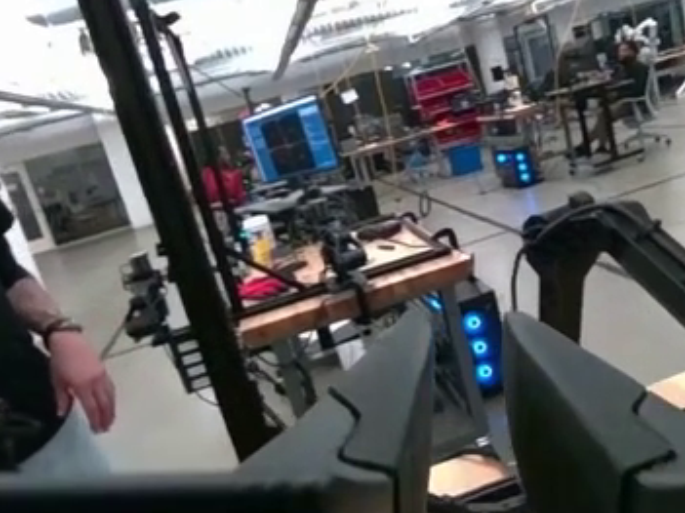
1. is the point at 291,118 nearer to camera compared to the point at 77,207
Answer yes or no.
Yes.
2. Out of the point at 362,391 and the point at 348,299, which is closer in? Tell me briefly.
The point at 362,391 sits closer.
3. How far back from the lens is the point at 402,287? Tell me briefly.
2.04 m.
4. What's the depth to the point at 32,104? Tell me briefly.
The point at 32,104 sits about 5.36 m away.
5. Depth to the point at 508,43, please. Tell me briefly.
It's 5.94 m away.
